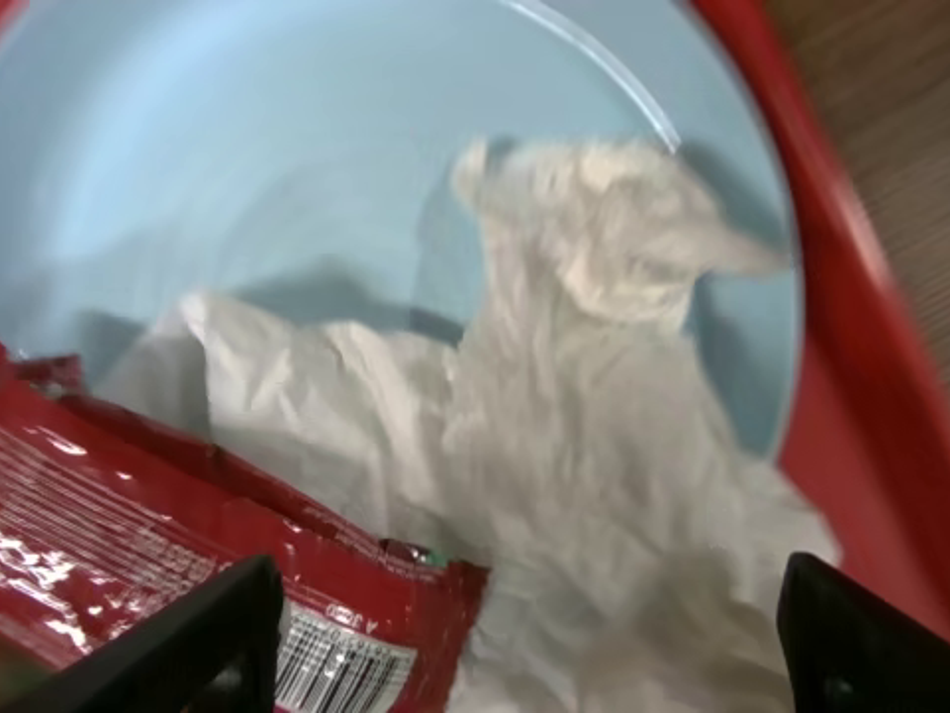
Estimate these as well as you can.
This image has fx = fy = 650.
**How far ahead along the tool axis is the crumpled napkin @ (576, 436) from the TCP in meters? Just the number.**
0.031

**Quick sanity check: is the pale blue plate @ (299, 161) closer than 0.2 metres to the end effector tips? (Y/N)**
Y.

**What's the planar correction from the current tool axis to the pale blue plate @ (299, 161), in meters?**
left: 0.054 / up: 0.048

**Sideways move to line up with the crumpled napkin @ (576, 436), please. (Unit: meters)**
right: 0.008

